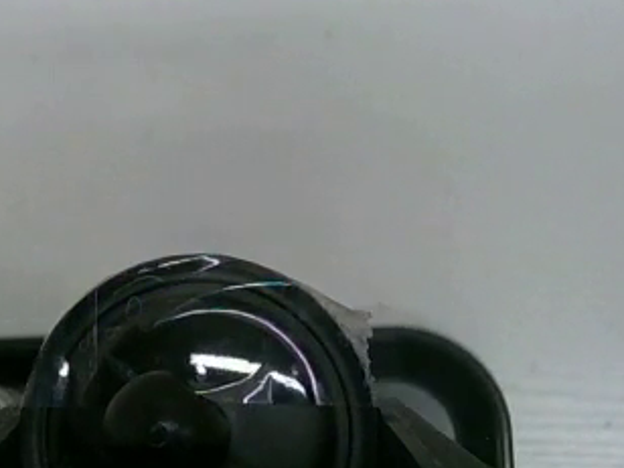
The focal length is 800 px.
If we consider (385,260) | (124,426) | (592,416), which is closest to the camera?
(124,426)

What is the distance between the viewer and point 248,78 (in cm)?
36.6

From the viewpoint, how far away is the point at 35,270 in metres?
0.339

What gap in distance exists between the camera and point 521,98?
13.79 inches

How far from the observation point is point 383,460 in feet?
0.437

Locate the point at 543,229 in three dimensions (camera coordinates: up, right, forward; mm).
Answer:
(1, 91, 328)

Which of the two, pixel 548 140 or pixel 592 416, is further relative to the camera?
pixel 548 140

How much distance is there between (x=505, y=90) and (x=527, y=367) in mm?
119

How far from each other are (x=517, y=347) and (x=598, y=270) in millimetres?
44

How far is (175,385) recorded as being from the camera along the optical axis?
118 mm

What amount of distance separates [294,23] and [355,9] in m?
0.028

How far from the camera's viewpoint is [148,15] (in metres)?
0.385

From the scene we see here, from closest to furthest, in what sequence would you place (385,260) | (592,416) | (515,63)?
(592,416), (385,260), (515,63)

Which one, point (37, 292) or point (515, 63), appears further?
point (515, 63)

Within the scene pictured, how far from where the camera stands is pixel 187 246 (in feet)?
1.109

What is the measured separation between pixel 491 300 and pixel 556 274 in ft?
0.089

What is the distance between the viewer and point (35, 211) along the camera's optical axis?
1.149 ft

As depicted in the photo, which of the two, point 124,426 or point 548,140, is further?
point 548,140

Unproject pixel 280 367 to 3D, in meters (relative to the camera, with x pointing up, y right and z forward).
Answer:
(-0.022, -0.005, 0.131)

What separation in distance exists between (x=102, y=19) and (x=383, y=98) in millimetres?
142

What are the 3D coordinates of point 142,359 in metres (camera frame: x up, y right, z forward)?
(-0.021, -0.028, 0.130)

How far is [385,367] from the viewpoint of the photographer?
303mm

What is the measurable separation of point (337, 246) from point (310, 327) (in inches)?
7.74
